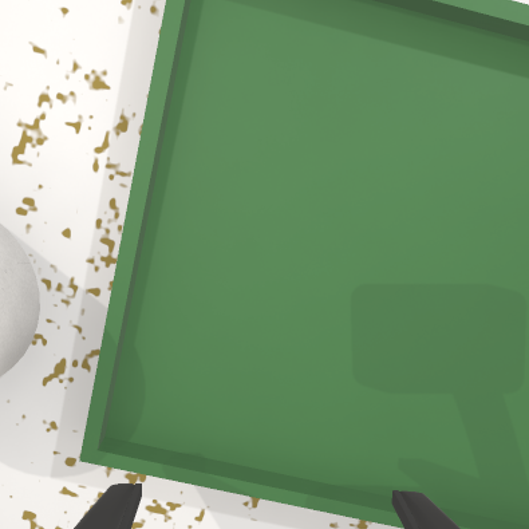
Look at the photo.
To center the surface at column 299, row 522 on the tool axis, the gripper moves 14mm to the right and 38mm down.
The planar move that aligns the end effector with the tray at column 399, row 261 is 45mm to the right and 60mm up.
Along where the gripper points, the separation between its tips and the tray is 35mm.
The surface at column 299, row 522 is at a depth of 176mm.
